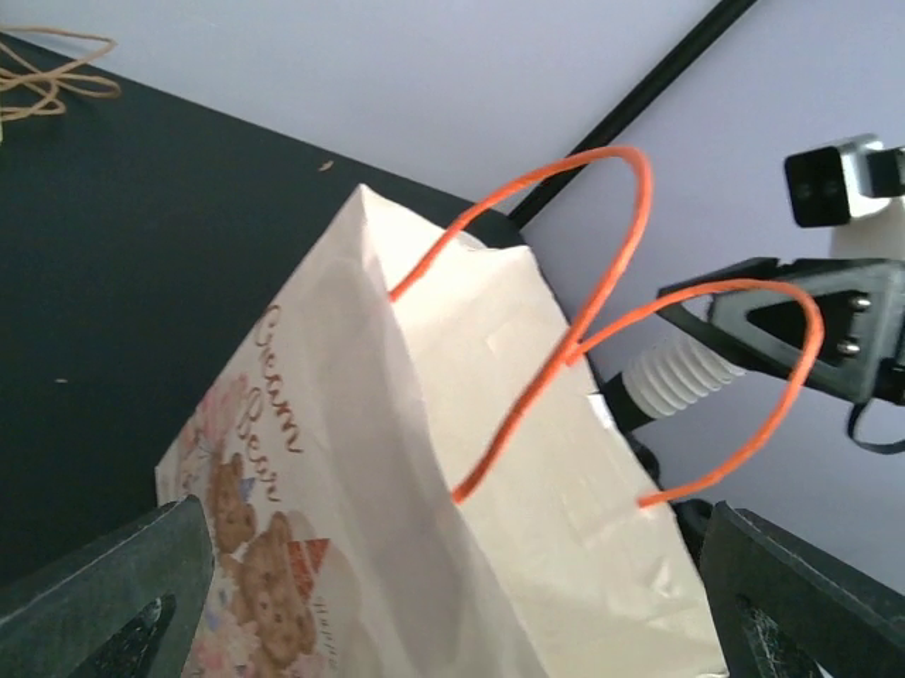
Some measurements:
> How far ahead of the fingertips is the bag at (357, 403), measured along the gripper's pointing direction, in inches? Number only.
3.8
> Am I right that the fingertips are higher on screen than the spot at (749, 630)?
yes
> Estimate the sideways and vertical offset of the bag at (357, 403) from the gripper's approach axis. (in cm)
3.6 to the left and 3.4 down
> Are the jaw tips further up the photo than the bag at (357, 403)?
no
